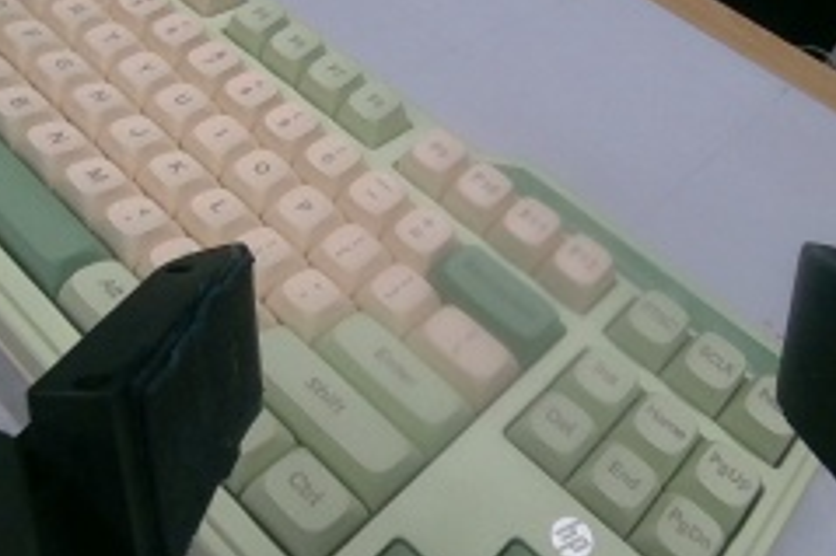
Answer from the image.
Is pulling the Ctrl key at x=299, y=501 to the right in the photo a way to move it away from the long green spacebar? Yes.
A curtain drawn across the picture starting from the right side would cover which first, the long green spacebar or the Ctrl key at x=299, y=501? The Ctrl key.
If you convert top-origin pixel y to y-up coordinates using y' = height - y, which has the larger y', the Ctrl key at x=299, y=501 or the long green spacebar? The long green spacebar.
